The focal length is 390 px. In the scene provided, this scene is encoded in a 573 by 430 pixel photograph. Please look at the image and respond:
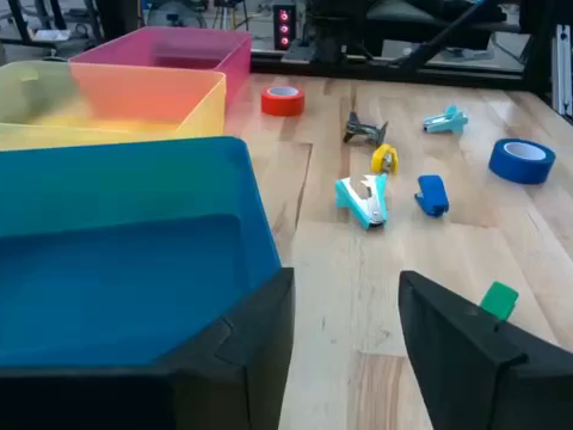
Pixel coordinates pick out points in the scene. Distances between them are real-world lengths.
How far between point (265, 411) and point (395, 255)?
0.925 feet

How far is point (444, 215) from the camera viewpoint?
38.4cm

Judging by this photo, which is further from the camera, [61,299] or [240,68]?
[240,68]

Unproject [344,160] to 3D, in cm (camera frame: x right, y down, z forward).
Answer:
(7.3, -6.7, 47.9)

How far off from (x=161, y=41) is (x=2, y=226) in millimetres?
543

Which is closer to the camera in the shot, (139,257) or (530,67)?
(139,257)

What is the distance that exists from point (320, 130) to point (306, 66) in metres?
0.269

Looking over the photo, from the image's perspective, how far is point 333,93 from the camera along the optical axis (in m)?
0.664

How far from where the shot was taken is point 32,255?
1.054 ft

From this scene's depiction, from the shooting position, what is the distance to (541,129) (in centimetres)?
55.4

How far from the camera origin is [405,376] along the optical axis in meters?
0.242

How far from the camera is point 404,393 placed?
233 mm

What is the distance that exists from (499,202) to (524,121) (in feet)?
0.848

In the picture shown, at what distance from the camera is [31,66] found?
0.492 metres

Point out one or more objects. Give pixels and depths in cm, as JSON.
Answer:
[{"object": "dark stapler remover", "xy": [363, 127], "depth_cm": 53.1}]

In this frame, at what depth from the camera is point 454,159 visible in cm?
48.3

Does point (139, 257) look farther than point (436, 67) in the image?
No

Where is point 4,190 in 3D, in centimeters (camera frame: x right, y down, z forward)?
(-21.9, -1.9, 31.4)
